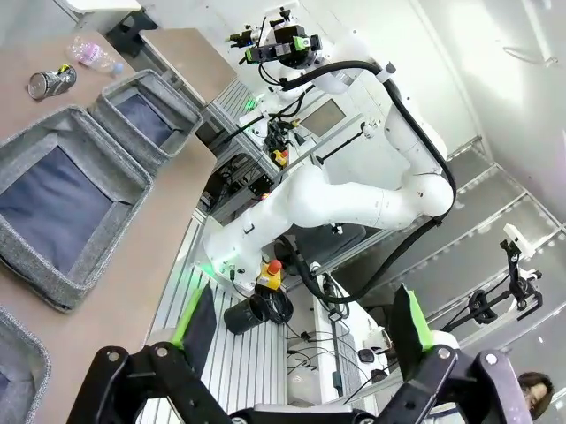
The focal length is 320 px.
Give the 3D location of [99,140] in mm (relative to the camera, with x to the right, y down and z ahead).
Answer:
(-362, -158, 561)

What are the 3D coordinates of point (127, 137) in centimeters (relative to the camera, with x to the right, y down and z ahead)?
(-33.6, -18.0, 64.0)

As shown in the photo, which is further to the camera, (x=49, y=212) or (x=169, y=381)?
(x=49, y=212)

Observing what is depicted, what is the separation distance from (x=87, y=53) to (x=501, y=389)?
3.320 ft

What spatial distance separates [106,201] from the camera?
0.579 metres

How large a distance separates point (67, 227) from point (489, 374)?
589 mm

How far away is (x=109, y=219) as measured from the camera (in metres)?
0.554

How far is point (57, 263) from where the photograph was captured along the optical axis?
415 mm

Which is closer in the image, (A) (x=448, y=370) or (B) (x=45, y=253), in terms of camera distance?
(A) (x=448, y=370)

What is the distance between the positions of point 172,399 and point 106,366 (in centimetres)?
2.5

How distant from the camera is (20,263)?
1.043ft

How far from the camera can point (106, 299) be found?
47.6 centimetres

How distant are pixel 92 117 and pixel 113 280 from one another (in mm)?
368

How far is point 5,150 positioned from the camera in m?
0.380

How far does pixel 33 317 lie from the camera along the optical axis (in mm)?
340

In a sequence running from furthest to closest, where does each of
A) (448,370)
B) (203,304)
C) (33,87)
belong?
(33,87) > (203,304) > (448,370)

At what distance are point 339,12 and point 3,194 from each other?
246.1 cm

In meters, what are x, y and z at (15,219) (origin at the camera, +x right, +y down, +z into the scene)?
(-0.418, 0.001, 0.384)

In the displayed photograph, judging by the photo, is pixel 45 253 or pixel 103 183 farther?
pixel 103 183

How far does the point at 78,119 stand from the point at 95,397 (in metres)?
0.637

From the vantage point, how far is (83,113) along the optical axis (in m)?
0.536

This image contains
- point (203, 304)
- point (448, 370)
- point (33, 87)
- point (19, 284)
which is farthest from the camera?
point (33, 87)

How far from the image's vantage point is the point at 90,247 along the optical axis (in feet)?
1.604
